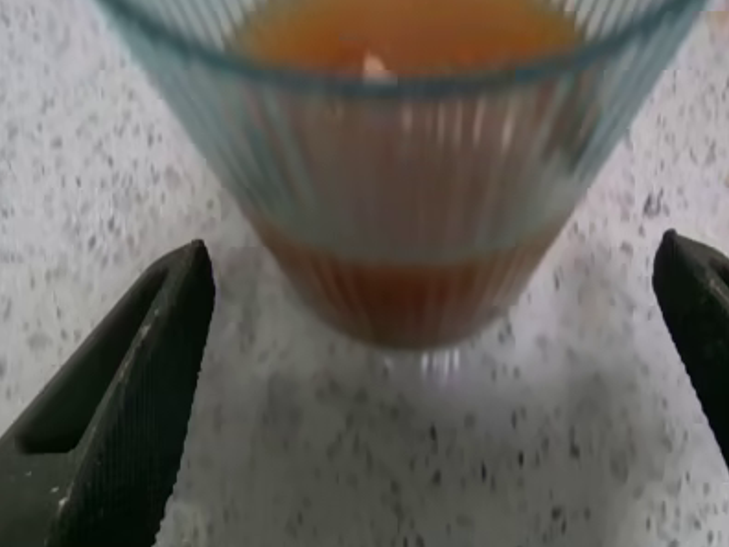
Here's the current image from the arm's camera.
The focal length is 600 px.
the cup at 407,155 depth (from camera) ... 6.4 cm
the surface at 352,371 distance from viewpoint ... 15.4 cm
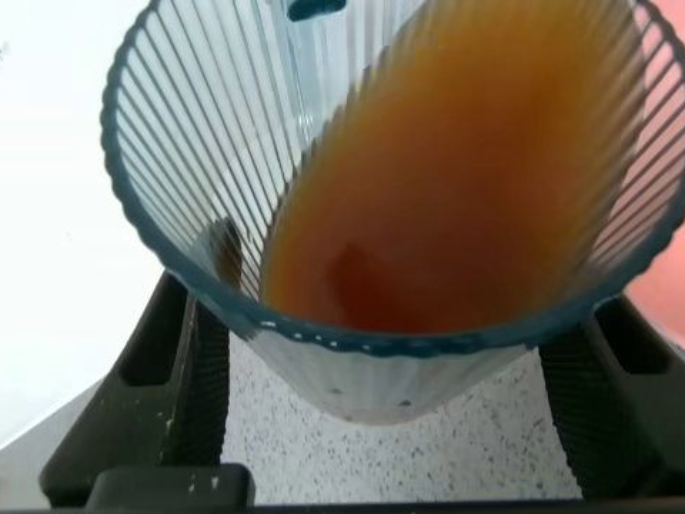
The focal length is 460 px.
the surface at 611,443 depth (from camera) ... 7.9 cm
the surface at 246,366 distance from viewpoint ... 39.4 cm
